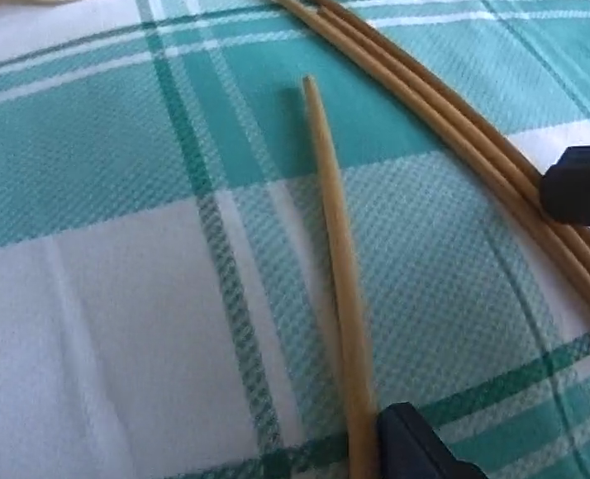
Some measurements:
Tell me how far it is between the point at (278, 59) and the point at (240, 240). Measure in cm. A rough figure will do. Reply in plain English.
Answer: The direct distance between the point at (278, 59) and the point at (240, 240) works out to 8cm.
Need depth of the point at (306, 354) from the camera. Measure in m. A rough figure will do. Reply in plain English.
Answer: The point at (306, 354) lies at roughly 0.12m from the camera.
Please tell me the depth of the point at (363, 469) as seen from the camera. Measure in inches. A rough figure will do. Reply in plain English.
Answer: Measured from the camera, the point at (363, 469) is 4in away.
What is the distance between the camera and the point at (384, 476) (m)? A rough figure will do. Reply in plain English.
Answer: The point at (384, 476) appears at a camera distance of 0.11m.
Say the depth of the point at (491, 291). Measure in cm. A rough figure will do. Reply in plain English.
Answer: Relative to the camera, the point at (491, 291) sits at a depth of 14cm.
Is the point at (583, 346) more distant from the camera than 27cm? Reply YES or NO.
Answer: NO.
